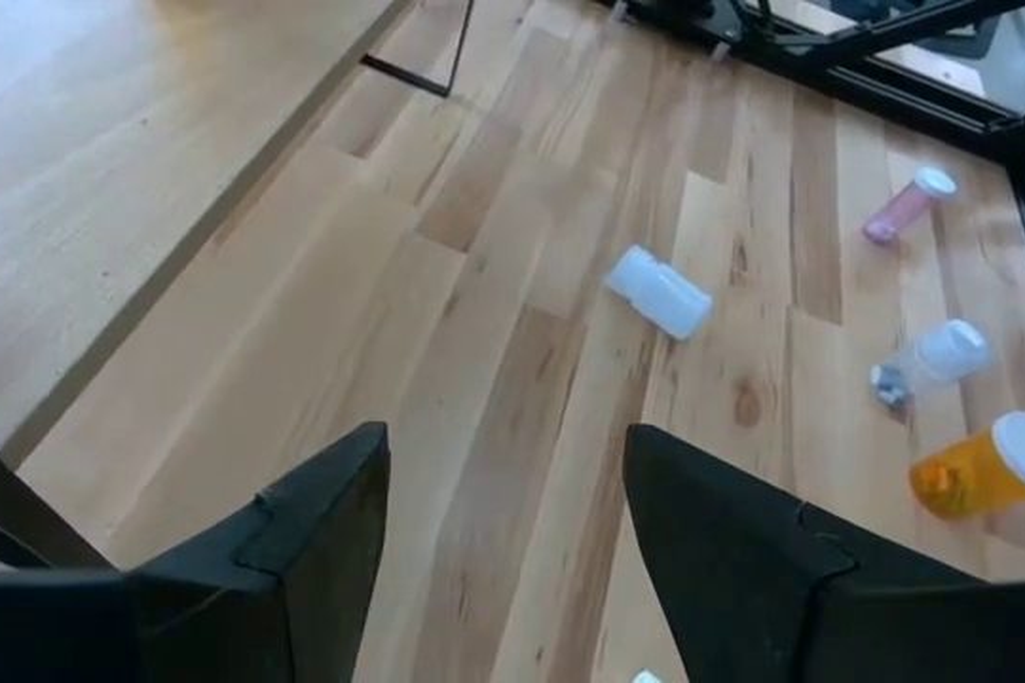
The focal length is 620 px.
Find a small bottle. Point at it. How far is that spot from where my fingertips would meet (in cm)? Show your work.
Where the fingertips would meet: pixel (520, 454), depth ≈ 11.0 cm
Small bottle: pixel (1001, 467), depth ≈ 32.3 cm
Ahead = object depth - fingertip depth = 32.3 - 11.0 = 21.3 cm
Right of the fingertips ≈ 27.5 cm
Down from the fingertips ≈ 4.5 cm
Distance = √(ahead² + right² + down²) = √(21.3² + 27.5² + 4.5²) = 35.1 cm
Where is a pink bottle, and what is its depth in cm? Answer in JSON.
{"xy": [934, 186], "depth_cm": 44.6}
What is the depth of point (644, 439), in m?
0.099
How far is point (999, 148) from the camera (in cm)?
59.5
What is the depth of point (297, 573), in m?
0.061
